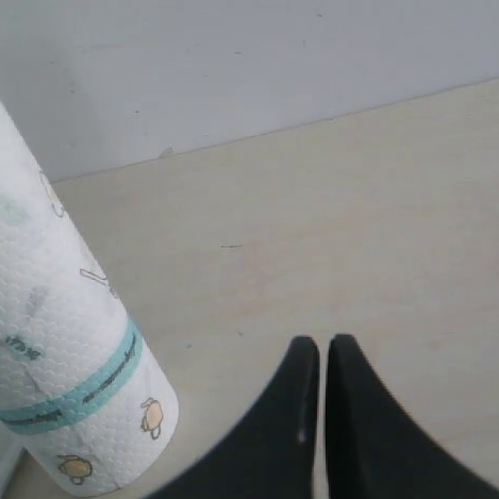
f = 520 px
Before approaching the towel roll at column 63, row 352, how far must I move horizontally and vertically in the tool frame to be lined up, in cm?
Left: 12.8 centimeters; down: 7.4 centimeters
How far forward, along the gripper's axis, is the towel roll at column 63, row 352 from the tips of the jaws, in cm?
~12.3 centimeters
